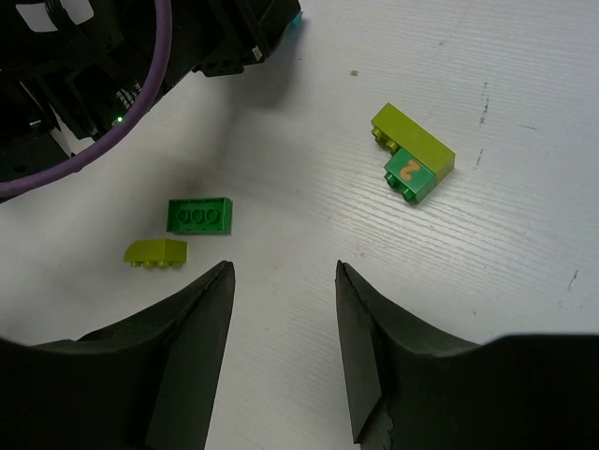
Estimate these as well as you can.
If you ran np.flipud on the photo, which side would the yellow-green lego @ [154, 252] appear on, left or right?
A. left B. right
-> A
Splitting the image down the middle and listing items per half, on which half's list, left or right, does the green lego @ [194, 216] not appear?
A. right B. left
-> A
